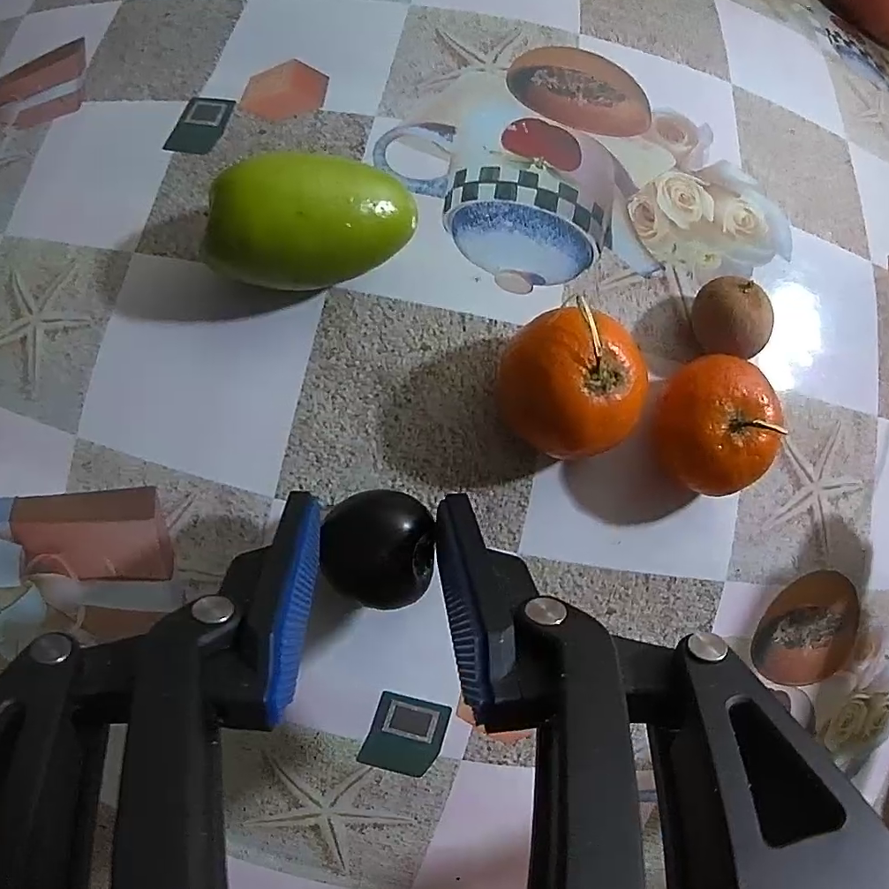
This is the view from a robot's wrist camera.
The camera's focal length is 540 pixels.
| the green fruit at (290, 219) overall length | 5.1 centimeters |
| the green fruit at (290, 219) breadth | 3.5 centimeters |
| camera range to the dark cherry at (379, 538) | 11.8 centimeters |
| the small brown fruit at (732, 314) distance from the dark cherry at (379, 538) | 11.0 centimeters |
